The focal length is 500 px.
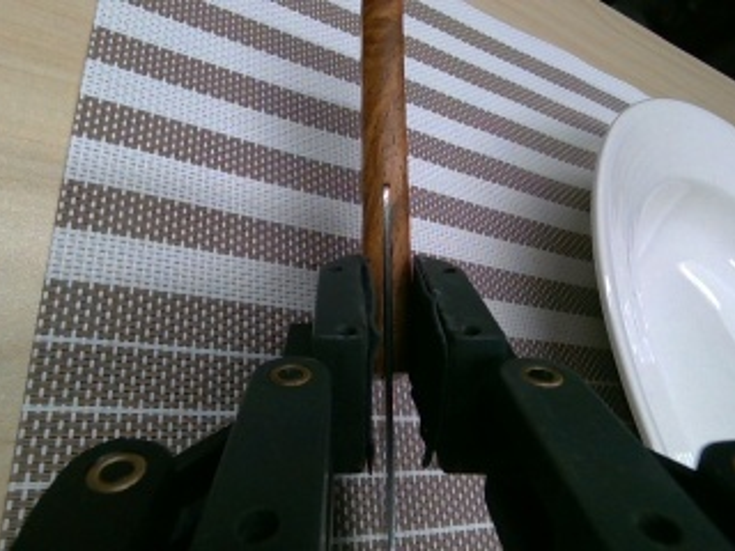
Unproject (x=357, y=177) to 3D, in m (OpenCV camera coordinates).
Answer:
(-0.003, -0.028, 0.145)

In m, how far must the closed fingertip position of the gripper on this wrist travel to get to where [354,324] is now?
0.04

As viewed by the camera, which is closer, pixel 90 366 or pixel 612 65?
pixel 90 366

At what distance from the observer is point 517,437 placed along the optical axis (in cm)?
6.6

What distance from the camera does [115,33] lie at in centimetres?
12.2

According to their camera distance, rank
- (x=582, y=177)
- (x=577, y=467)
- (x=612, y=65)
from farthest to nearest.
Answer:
(x=612, y=65)
(x=582, y=177)
(x=577, y=467)

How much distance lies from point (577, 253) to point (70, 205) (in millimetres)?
164

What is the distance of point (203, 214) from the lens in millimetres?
116

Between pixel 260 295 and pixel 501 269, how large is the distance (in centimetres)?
8.2

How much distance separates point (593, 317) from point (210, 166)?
0.447 feet

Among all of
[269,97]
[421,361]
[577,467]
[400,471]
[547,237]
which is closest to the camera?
[577,467]

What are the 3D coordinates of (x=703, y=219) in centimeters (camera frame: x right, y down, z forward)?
(13.6, -2.3, 20.7)

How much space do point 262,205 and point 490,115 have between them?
109 millimetres

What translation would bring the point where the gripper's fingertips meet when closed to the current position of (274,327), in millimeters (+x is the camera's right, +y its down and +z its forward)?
(-26, 4, 1)

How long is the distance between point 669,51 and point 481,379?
1.131ft

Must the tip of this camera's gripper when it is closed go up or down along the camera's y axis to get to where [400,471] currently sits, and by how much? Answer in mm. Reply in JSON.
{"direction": "down", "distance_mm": 38}

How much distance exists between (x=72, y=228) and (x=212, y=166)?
36mm

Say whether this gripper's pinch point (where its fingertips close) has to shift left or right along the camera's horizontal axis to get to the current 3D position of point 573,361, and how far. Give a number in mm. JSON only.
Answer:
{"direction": "right", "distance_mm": 61}

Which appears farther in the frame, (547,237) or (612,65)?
(612,65)

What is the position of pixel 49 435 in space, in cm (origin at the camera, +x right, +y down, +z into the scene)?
(-5.6, 2.8, 8.5)

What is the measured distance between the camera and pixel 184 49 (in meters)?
0.13

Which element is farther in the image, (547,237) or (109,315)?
(547,237)

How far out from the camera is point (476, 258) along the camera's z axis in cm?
15.8

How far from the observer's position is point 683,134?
191 millimetres

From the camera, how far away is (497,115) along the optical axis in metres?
0.20

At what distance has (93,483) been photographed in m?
0.06

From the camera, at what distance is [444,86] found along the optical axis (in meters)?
0.18
